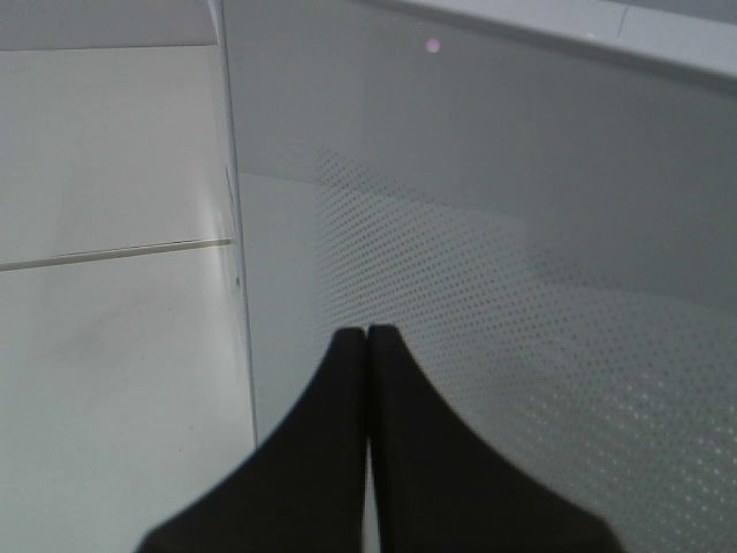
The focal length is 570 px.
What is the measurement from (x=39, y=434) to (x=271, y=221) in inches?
8.86

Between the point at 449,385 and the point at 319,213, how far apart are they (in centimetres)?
6.6

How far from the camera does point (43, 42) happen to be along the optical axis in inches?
31.18

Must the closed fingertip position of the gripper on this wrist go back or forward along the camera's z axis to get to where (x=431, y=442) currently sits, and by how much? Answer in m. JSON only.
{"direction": "back", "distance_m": 0.045}

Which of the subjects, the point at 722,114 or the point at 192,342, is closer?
the point at 722,114

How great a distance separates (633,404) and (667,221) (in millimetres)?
46

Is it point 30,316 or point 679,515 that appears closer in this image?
point 679,515

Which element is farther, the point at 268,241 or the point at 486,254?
the point at 268,241

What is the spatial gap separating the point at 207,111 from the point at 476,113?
2.196 ft

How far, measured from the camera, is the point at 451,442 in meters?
0.076

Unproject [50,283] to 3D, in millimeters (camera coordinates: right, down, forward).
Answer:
(-241, 25, 438)

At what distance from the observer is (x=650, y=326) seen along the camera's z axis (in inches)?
4.74

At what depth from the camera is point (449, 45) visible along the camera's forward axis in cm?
12.5

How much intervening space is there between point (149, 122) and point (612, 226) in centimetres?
67.7

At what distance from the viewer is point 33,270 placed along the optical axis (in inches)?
17.75

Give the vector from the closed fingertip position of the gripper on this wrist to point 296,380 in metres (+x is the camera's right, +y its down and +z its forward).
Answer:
(-0.029, 0.023, 0.118)

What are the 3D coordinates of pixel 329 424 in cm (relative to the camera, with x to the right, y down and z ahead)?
(-0.5, 2.5, 8.1)

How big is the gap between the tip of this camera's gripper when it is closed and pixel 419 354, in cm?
5.6

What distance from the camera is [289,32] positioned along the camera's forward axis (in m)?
0.156

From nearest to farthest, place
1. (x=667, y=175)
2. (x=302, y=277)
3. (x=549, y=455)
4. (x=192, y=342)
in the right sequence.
(x=667, y=175) < (x=549, y=455) < (x=302, y=277) < (x=192, y=342)

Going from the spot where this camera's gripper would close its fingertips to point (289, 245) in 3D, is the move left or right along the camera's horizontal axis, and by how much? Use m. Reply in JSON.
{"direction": "left", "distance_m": 0.027}

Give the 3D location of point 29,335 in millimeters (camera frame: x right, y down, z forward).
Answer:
(-229, 58, 391)

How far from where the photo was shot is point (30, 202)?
0.533 meters

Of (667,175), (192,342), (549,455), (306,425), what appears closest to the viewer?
(306,425)

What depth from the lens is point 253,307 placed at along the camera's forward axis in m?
0.238

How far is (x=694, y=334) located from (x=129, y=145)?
2.096 feet

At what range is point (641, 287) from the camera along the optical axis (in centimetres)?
11.8
